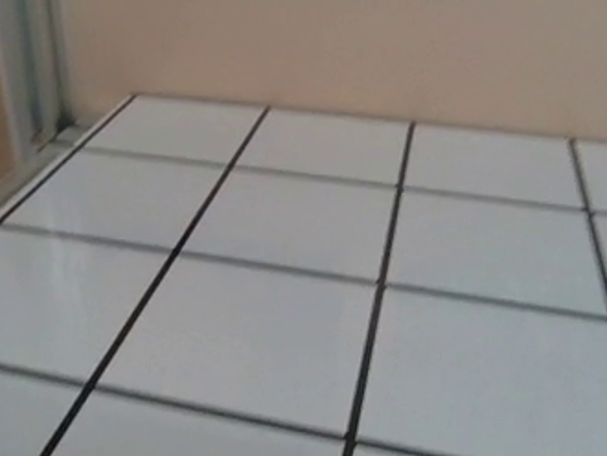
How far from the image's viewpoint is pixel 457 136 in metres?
0.490

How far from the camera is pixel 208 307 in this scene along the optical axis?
315 millimetres

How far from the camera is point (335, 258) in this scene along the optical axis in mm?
356

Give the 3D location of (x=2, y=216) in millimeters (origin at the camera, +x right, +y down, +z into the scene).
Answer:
(-161, -7, 375)

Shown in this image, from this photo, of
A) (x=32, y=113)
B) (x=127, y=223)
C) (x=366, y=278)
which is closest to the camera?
(x=366, y=278)

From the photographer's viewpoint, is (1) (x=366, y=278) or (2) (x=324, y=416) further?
(1) (x=366, y=278)

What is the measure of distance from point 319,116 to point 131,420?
1.004ft

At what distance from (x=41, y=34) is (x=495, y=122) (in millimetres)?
317

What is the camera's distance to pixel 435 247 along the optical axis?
0.371 metres

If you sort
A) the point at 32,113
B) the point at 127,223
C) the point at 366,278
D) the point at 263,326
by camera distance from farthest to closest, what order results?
the point at 32,113, the point at 127,223, the point at 366,278, the point at 263,326

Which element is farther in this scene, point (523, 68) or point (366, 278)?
point (523, 68)

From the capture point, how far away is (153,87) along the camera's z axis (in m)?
0.535

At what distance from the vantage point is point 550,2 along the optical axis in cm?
46.3

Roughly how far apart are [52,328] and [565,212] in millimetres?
274

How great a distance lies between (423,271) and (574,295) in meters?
0.067

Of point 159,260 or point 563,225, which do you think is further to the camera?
point 563,225

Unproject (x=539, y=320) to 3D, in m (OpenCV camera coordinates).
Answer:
(0.100, 0.040, 0.322)

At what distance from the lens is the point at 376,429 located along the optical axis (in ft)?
0.848

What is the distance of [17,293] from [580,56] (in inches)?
14.18

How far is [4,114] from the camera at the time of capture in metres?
0.508

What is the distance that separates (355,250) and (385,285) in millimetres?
32

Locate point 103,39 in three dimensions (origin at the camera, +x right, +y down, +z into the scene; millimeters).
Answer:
(-144, -135, 525)

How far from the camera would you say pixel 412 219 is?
0.393 m
